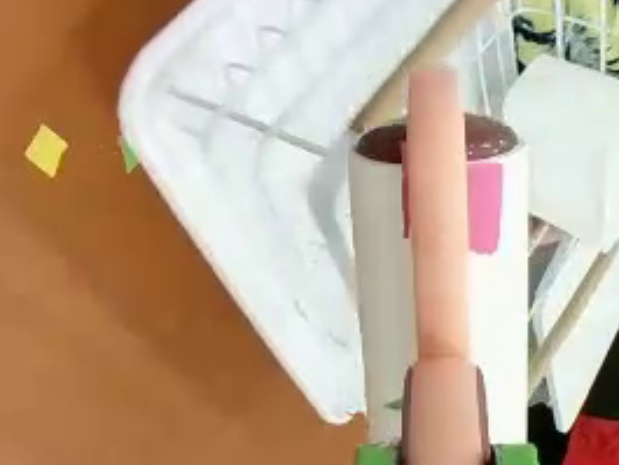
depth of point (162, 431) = 60 centimetres
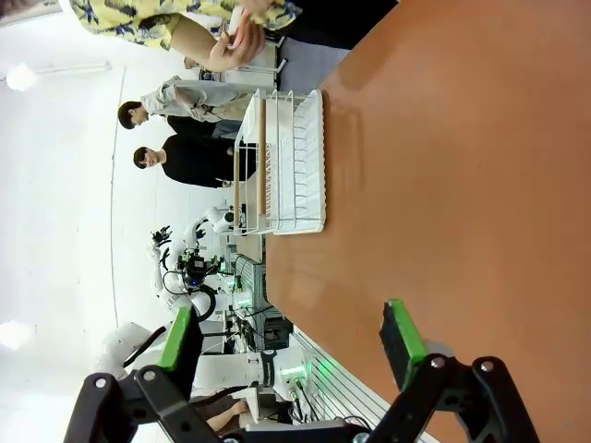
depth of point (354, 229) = 58 centimetres
